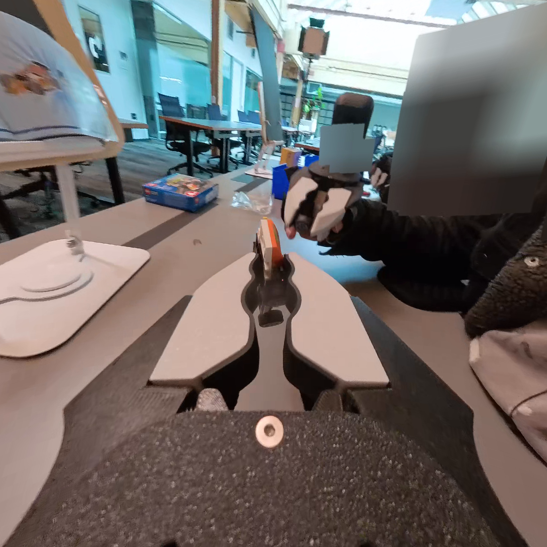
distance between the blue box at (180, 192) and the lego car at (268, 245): 559 millimeters.
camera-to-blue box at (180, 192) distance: 582 millimeters.
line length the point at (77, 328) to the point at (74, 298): 57 millimeters.
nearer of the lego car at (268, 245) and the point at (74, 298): The lego car at (268, 245).
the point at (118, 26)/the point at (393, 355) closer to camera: The point at (393, 355).
